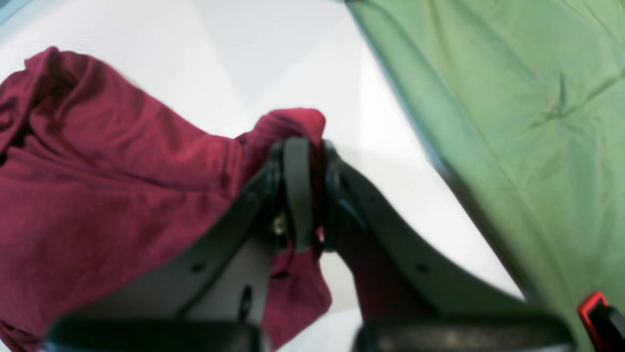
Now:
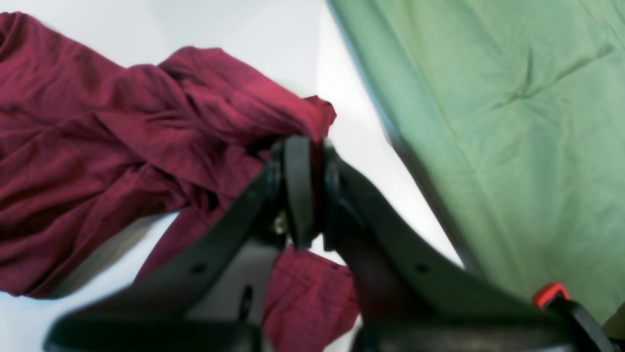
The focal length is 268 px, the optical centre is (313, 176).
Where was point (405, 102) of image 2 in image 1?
[445, 126]
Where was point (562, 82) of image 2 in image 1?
[595, 101]
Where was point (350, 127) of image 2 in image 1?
[395, 150]
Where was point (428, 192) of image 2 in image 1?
[473, 208]
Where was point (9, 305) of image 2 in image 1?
hidden
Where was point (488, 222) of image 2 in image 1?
[532, 235]
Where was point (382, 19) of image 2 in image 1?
[418, 52]
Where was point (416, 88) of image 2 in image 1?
[455, 113]
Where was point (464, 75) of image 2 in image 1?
[499, 99]
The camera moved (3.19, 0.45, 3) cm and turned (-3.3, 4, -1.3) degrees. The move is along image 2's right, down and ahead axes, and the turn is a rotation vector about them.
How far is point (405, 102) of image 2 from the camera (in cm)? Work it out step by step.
In image 1: (445, 126)
Lens distortion: small
Corrected for the turn = (445, 126) rotated by (3.3, -4, 1.3) degrees = (425, 114)
Disparity in x = 425 - 405 = 20 px
Pixels from centre = 425 - 313 = 112 px
Depth = (focal length * move right - pixels from centre * move ahead) / disparity = (268 * 3.19 - 112 * 3) / 20 = (854.92 - 336) / 20 = 518.92 / 20 = 25.9 cm
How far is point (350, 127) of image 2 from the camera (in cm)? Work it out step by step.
In image 1: (395, 150)
Lens distortion: small
Corrected for the turn = (395, 150) rotated by (3.3, -4, 1.3) degrees = (376, 137)
Disparity in x = 376 - 350 = 26 px
Pixels from centre = 376 - 313 = 63 px
Depth = (focal length * move right - pixels from centre * move ahead) / disparity = (268 * 3.19 - 63 * 3) / 26 = (854.92 - 189) / 26 = 665.92 / 26 = 25.6 cm
